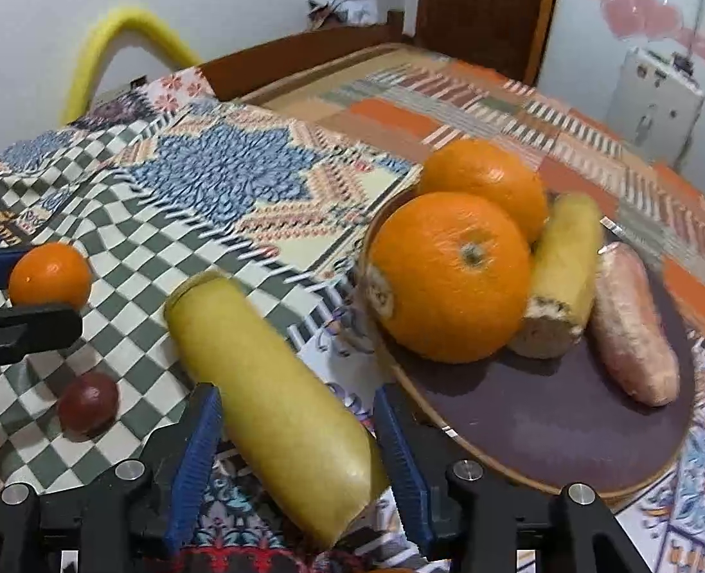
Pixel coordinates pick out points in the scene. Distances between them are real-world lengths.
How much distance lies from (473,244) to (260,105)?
0.744m

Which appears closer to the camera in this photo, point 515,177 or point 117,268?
point 515,177

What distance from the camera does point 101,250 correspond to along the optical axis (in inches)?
7.46

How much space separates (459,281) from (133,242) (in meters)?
0.176

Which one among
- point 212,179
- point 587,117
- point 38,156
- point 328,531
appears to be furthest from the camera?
point 587,117

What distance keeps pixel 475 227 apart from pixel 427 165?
0.073m

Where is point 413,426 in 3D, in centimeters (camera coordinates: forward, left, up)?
(9.5, -1.6, -3.5)

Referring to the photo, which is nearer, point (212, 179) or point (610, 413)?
point (610, 413)

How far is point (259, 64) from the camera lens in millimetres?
745

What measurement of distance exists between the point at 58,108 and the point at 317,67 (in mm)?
780

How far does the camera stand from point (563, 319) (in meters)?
0.143

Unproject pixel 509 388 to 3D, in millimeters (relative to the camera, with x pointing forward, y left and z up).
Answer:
(153, -66, -41)

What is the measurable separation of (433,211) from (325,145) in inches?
7.26

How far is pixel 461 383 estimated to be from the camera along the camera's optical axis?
14.8 cm

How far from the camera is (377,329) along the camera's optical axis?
5.72 inches

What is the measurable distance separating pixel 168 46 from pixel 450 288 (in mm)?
1403

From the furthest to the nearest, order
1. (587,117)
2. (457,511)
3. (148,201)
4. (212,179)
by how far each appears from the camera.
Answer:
(587,117) → (212,179) → (148,201) → (457,511)

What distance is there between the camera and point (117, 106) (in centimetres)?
51.6

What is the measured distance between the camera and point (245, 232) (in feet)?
0.700

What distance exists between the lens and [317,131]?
1.005ft

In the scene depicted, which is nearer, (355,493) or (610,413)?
(355,493)

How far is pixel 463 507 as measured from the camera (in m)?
0.070

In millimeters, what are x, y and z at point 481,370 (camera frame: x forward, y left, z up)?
(156, -54, -34)
